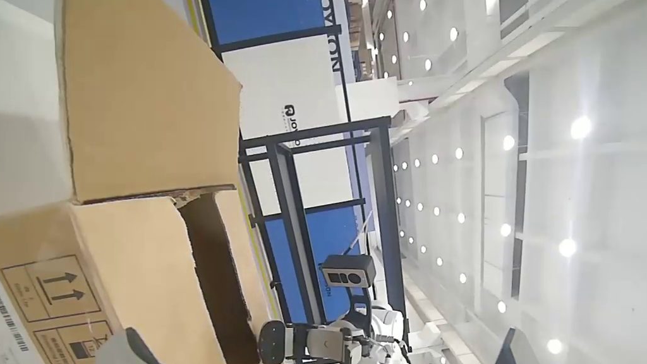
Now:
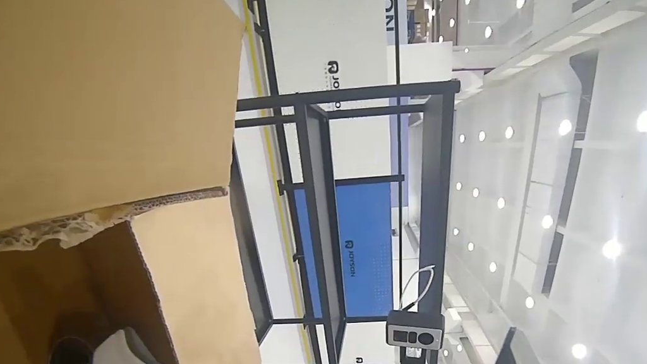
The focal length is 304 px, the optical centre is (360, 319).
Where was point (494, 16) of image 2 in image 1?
[432, 50]
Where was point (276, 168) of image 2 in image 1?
[246, 203]
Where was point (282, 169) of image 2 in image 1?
[252, 203]
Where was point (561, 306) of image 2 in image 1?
[531, 307]
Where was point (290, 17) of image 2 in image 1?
[247, 69]
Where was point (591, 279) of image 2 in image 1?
[552, 275]
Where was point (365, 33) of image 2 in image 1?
[317, 79]
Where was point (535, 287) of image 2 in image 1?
[504, 292]
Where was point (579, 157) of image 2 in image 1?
[525, 167]
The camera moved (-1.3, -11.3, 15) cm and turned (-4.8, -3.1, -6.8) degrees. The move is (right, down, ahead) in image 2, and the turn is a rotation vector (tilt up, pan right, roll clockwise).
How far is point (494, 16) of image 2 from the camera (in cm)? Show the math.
Same point in image 1: (432, 50)
Lens distortion: too large to triangulate
Estimated depth ≈ 442.6 cm
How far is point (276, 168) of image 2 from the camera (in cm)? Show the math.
Same point in image 1: (246, 203)
Lens distortion: small
Corrected for the turn = (246, 203) rotated by (4.8, 3.1, 6.8) degrees = (277, 163)
Parallax in y = 163 - 168 = -5 px, too small to triangulate
Estimated depth ≈ 288.7 cm
